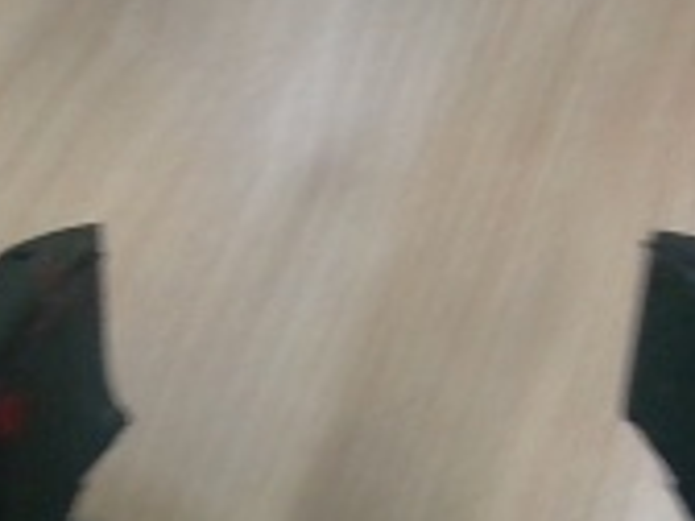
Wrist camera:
farther from camera (the point at 196,489 vs the point at 304,10)	point at 304,10
range to the point at 407,134 (centimetres)	25.4
the point at 316,138 / the point at 581,59 distance (centimetres)	7.7
the point at 544,55 distance to camera (centimetres)	25.6
the point at 196,489 → the point at 544,55 length (centimetres)	15.2
